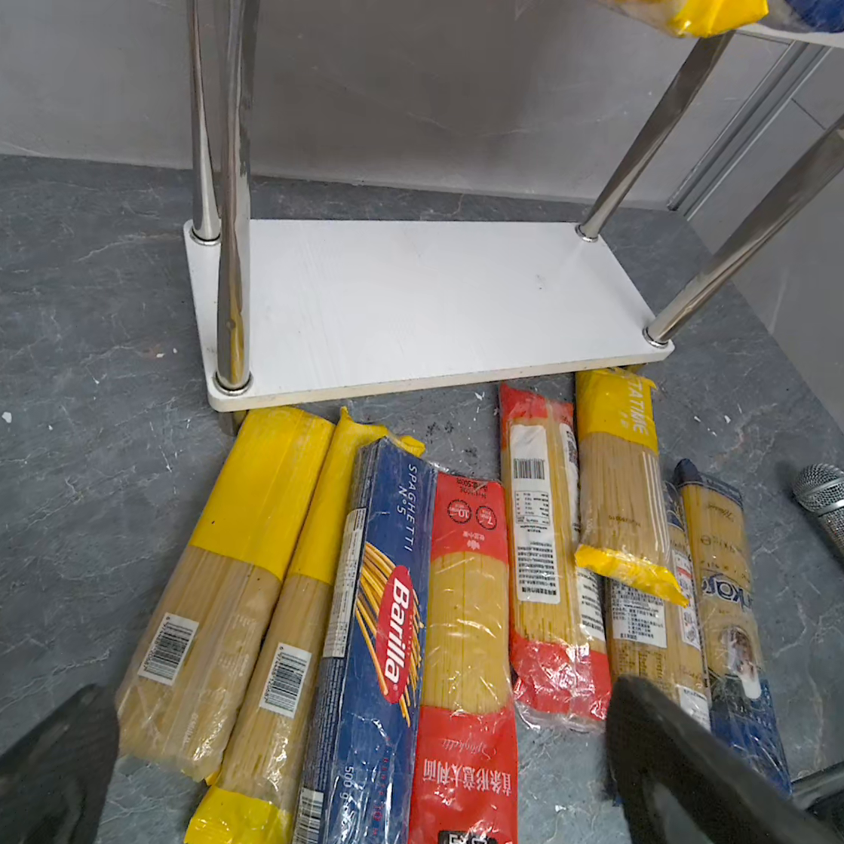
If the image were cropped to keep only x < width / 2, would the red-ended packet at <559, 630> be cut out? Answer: yes
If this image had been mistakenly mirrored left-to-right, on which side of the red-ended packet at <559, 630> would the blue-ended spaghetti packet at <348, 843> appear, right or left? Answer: right
